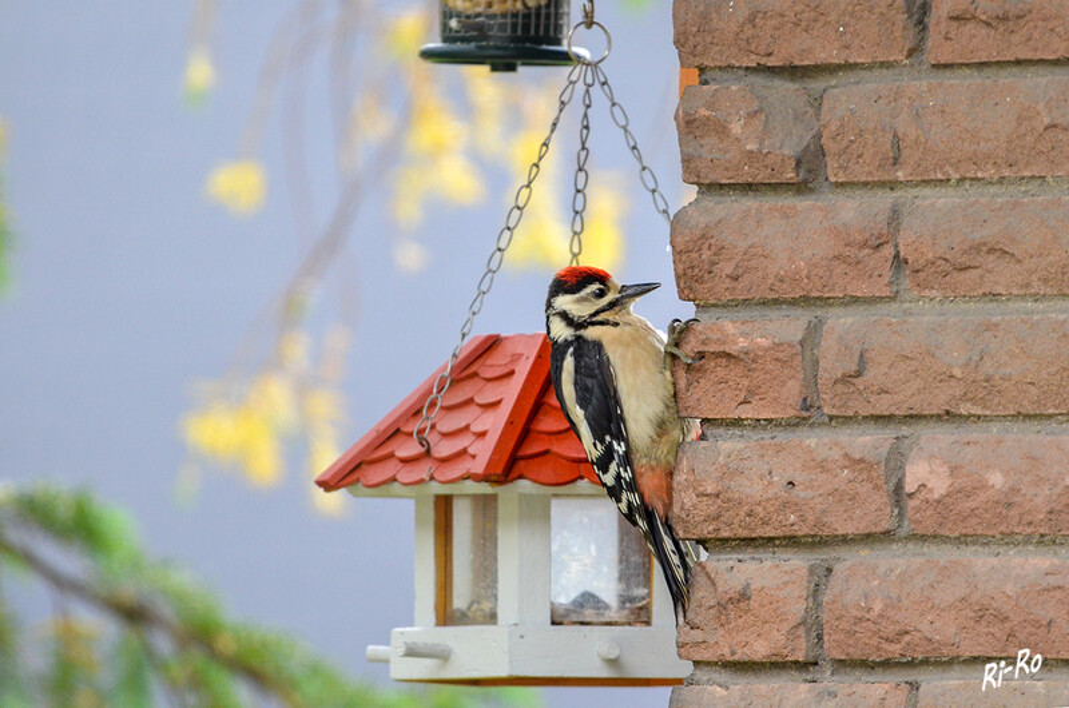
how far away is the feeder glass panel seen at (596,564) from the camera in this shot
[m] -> 1.4 m.
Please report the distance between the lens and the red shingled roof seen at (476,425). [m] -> 1.3 m.
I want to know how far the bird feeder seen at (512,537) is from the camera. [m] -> 1.3 m.
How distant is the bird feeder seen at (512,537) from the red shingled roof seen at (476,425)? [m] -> 0.1 m.
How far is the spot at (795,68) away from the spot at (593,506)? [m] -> 0.4 m.
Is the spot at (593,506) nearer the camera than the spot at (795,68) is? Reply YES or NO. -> NO.
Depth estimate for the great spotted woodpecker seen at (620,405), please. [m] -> 1.3 m.
